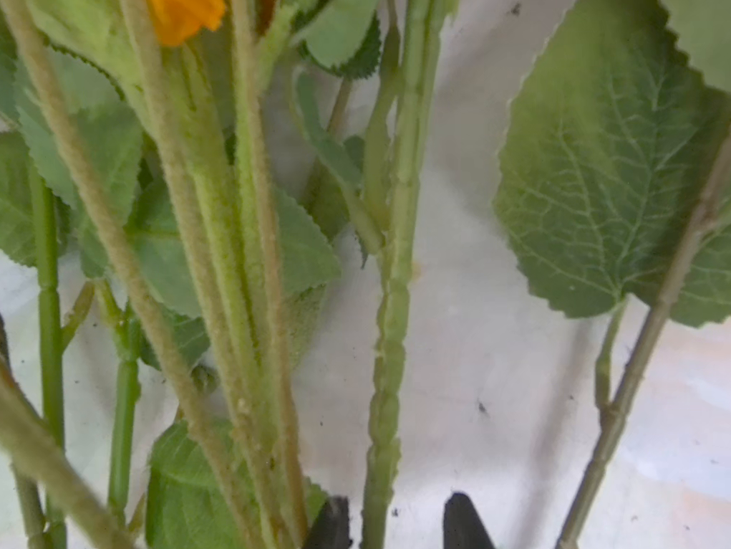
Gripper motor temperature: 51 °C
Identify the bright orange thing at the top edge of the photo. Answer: It looks like part of an orange flower.
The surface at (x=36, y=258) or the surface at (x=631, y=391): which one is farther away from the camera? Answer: the surface at (x=36, y=258)
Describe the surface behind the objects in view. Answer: A whitish surface with small dark specks
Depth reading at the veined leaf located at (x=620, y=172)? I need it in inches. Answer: roughly 4 inches
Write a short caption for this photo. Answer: Green and brownish plant stems with leaves stand in front of a pale surface, with dark gripper tips at the bottom.
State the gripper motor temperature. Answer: 51 °C
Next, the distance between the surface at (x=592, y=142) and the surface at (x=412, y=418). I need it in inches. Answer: roughly 3 inches
